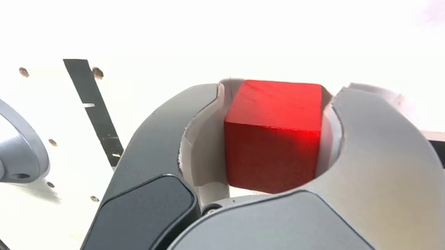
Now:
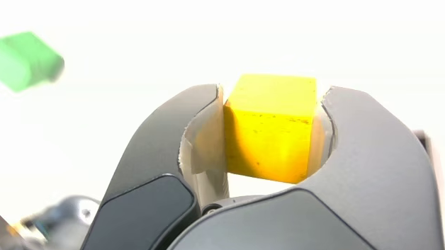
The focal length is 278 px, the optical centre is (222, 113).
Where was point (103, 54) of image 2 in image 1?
out of view
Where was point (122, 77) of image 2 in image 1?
out of view
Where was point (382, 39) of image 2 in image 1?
out of view
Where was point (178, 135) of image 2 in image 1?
moved
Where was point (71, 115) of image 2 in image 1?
out of view
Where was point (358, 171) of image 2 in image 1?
moved
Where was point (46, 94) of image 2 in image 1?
out of view
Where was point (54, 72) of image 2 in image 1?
out of view
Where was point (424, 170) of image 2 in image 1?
on the gripper
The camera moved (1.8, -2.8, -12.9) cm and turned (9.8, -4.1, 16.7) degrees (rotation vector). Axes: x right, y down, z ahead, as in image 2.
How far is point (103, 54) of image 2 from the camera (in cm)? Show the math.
Match in image 1: out of view, so can't triangulate
Depth by eye ≈ 25.6 cm
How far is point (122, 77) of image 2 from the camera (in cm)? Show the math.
Match in image 1: out of view, so can't triangulate
Depth by eye ≈ 26.5 cm
